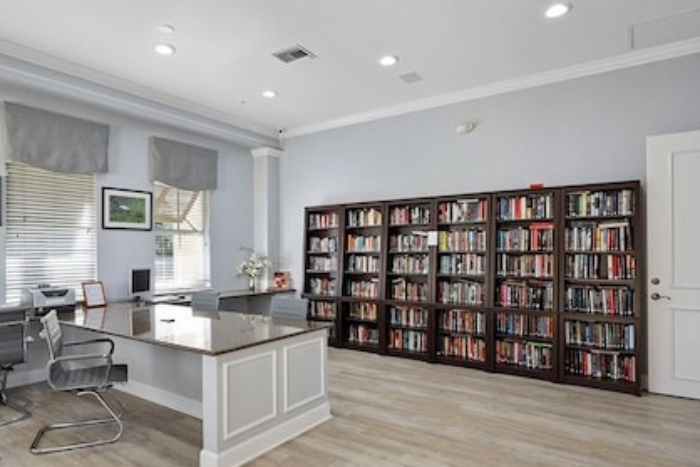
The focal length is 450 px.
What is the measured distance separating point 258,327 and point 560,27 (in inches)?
133

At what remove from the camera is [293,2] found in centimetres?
333

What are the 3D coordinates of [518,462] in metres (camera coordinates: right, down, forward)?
(1.00, 1.39, 2.70)

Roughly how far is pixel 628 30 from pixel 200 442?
4590 millimetres

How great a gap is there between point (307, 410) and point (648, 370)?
3.14m

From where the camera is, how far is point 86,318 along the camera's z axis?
11.8 ft

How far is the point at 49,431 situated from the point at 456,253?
420cm

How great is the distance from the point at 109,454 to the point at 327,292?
375 centimetres

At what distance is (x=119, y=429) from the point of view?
9.75 ft

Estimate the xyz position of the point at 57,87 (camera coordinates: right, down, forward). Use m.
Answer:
(-2.73, -1.35, 4.04)

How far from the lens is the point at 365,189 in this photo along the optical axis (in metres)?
6.05

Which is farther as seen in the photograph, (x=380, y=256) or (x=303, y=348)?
(x=380, y=256)

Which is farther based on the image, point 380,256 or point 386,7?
point 380,256

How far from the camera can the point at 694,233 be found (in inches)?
159

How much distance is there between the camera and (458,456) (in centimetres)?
276

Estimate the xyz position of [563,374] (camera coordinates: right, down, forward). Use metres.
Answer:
(2.01, 1.36, 4.39)

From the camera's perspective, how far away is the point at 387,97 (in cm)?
546

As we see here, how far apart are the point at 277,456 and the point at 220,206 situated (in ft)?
13.4

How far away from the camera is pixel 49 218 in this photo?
4260 mm

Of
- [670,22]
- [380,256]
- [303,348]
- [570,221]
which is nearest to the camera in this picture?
[303,348]

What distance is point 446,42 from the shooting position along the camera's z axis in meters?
4.09

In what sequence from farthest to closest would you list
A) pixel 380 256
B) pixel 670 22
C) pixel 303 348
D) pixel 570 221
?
pixel 380 256, pixel 570 221, pixel 670 22, pixel 303 348

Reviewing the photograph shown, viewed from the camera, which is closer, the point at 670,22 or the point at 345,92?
the point at 670,22
